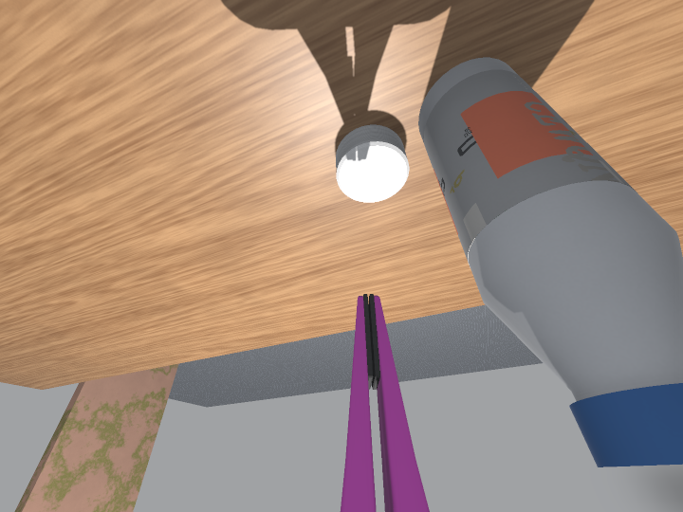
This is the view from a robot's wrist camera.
For this frame, decide whether the end effector is aligned with the cylinder to within 5cm. Yes.
What's the straight-line gap from fingertip to the bottle? 7.3cm.
How far away is pixel <130, 330> from the hand's fingertips? 37.6cm.
How far past the fingertips, in the pointing direction, is pixel <585, 11>? 9.6cm.
Is the gripper more to the left than pixel <585, 11> is? Yes.
Tool tip moves 3cm along its heading. Still short of the cylinder afterwards? Yes.
Give the lateral move that would center the gripper on pixel <581, 64>. Right 10.5cm.
